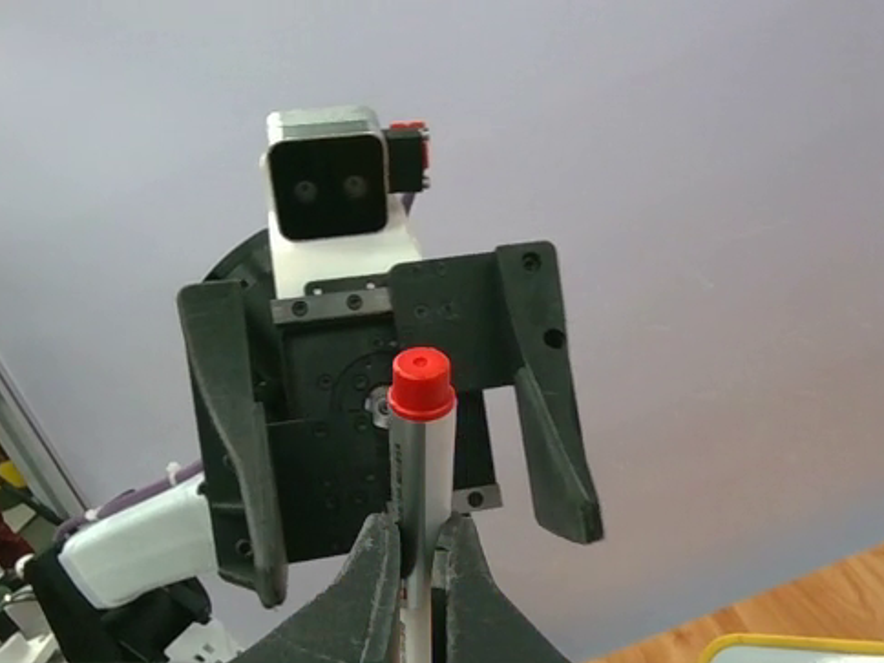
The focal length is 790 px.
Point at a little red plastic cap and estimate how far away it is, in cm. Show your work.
Position in the image: (419, 393)
Endpoints: (420, 347), (420, 420)
Span in the image = 420 − 347 = 73 px
Physical span ≈ 1.1 cm
Depth = focal length × physical span / span in the image = 790 × 1.1 / 73 = 11.9 cm
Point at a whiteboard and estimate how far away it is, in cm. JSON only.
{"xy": [764, 156], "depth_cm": 73.6}
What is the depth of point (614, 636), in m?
0.885
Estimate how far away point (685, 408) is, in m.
0.807
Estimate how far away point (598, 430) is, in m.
0.808
